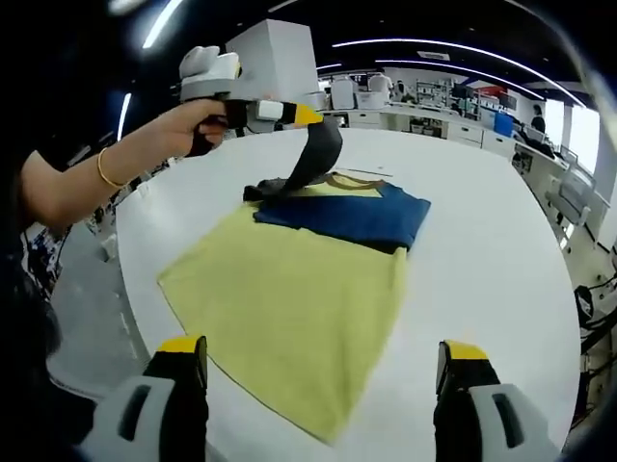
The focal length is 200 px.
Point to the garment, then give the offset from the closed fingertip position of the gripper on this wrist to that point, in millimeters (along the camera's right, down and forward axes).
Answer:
(298, 297), offset (-35, 3, 102)

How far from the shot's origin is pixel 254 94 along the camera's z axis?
2317 millimetres

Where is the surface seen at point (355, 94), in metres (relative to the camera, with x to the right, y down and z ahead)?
(0.436, -1.821, 1.899)

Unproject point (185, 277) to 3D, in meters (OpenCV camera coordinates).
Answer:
(-0.217, 0.050, 0.279)

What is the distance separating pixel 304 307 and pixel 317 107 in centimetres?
274.1

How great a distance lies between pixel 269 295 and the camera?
0.778ft

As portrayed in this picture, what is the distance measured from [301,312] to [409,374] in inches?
5.15

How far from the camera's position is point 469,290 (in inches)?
7.72

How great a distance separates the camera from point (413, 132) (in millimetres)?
3837

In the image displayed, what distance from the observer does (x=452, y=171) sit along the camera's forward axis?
0.448 meters

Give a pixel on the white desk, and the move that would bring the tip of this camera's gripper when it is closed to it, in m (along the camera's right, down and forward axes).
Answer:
(482, 202), offset (0.343, -0.152, 0.200)

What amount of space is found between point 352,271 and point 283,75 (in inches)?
121.94

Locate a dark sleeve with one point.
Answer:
(313, 154)

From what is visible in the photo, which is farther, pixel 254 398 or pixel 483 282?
pixel 483 282

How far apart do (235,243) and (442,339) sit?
0.325m

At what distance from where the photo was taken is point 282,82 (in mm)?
2112

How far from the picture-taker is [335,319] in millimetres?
203

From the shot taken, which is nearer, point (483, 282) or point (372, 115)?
point (483, 282)

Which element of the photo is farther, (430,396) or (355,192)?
(355,192)

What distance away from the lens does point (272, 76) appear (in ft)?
6.601
